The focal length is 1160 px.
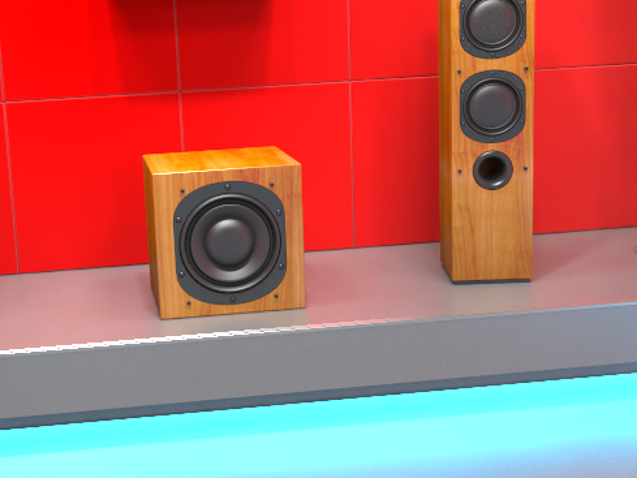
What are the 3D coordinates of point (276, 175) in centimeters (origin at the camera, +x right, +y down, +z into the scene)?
(-10, -15, 277)

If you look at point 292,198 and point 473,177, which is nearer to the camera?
point 292,198

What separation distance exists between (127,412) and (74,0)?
117 cm

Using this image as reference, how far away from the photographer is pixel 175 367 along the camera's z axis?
8.63 feet

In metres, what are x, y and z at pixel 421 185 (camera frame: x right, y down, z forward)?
(0.30, -0.16, 3.50)

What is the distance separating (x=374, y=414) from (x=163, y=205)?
72 centimetres

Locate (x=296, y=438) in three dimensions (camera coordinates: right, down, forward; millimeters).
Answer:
(-52, 463, 2690)

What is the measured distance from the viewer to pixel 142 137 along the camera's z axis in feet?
10.8

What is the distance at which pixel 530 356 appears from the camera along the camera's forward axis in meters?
2.81

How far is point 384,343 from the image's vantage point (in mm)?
2725

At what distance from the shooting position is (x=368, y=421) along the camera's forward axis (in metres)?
2.79

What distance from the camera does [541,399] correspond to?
2917mm

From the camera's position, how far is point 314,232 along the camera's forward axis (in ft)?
11.4

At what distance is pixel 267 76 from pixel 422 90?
0.46 m

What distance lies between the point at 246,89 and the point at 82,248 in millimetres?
663

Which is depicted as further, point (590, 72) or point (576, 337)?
point (590, 72)

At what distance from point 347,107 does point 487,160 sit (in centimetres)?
46

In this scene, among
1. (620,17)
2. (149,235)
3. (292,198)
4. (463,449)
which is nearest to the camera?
(463,449)

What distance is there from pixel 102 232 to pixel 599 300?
54.8 inches

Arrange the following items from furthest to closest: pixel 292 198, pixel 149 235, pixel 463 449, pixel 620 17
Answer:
pixel 620 17
pixel 149 235
pixel 292 198
pixel 463 449

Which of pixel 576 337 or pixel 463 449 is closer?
pixel 463 449

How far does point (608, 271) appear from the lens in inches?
123

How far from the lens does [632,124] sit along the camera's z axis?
360 centimetres
